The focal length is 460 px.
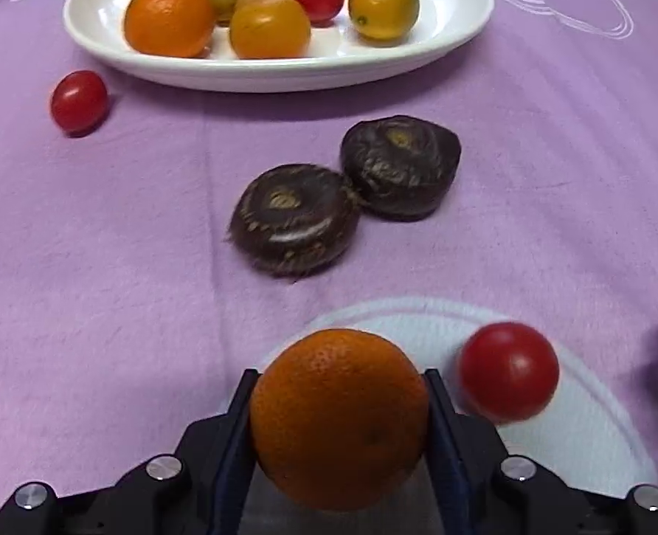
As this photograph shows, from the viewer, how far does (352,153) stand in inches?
6.11

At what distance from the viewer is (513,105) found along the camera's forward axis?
210 millimetres

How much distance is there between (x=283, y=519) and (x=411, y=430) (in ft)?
0.16

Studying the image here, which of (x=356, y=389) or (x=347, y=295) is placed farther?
(x=347, y=295)

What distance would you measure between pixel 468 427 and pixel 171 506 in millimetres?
62

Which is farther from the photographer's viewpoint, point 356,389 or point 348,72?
point 348,72

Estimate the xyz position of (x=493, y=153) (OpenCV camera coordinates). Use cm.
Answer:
(7.4, -5.2, 19.0)

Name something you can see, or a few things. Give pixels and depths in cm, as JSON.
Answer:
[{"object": "white plate", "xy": [450, 37], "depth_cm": 18.0}, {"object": "red tomato", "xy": [509, 373], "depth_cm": 11.8}]

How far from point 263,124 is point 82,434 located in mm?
143

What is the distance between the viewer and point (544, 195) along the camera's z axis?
0.588ft

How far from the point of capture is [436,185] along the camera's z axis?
0.15 meters

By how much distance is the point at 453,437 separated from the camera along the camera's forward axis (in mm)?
87

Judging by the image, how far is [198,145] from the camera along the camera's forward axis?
182 mm

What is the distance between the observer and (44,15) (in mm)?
246

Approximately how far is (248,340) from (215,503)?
71 mm

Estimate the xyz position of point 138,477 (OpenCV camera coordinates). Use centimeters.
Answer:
(-3.6, 3.9, 7.3)

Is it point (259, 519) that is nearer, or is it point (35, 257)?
point (259, 519)

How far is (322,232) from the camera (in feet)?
0.46
